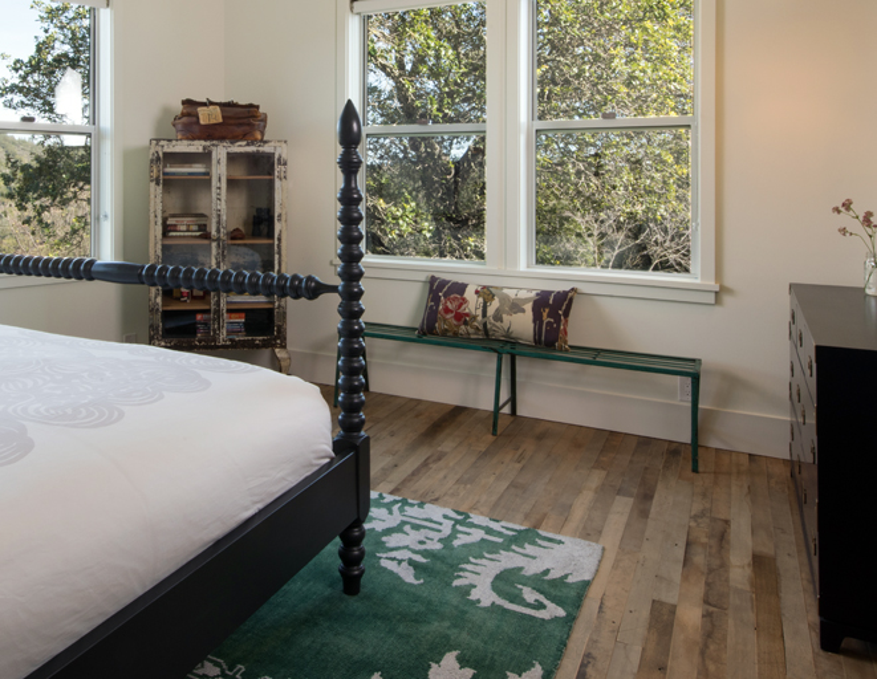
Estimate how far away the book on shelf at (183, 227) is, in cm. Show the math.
Edges: (165, 227), (207, 227)
Physical size ~ 24.0 cm
Size in pixels = 207 - 165 = 42 px
Focal length ~ 690 px
Distance = focal length * physical size / size in pixels = 690 * 24.0 / 42 = 394.3 cm
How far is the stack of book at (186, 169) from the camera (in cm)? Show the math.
Edges: (163, 170), (210, 170)
Physical size ~ 26.7 cm
Size in pixels = 210 - 163 = 47 px
Distance = focal length * physical size / size in pixels = 690 * 26.7 / 47 = 392.0 cm
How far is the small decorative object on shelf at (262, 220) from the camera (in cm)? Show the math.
Edges: (262, 207), (262, 237)
Physical size ~ 17.5 cm
Size in pixels = 237 - 207 = 30 px
Distance = focal length * physical size / size in pixels = 690 * 17.5 / 30 = 402.5 cm
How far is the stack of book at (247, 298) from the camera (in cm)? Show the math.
Edges: (226, 297), (273, 298)
Physical size ~ 27.8 cm
Size in pixels = sqrt((273 - 226)**2 + (298 - 297)**2) = 47 px
Distance = focal length * physical size / size in pixels = 690 * 27.8 / 47 = 408.1 cm
